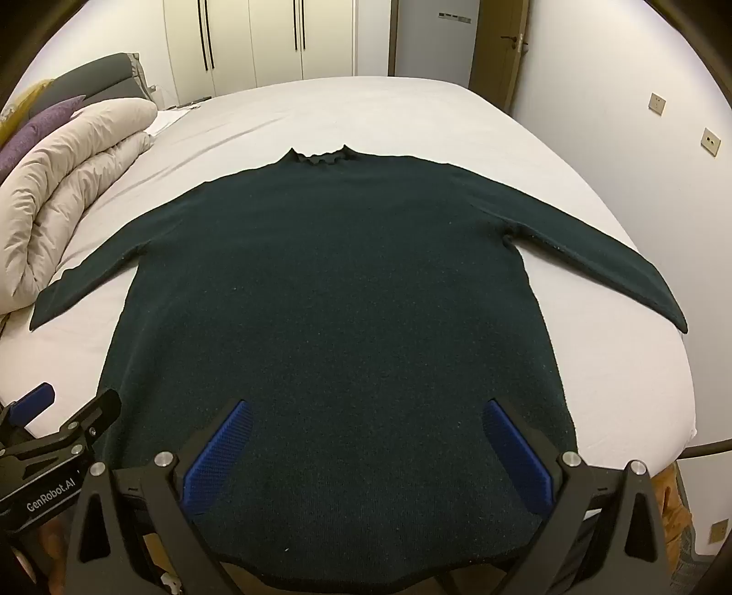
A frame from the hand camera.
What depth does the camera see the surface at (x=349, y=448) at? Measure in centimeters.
17.1 cm
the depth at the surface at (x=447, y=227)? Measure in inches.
11.3 in
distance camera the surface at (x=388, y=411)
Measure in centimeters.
18.5 cm
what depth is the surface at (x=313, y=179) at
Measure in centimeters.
35.9 cm
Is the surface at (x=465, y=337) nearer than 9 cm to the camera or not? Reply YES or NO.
NO
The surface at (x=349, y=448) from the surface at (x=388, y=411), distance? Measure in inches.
1.5 in
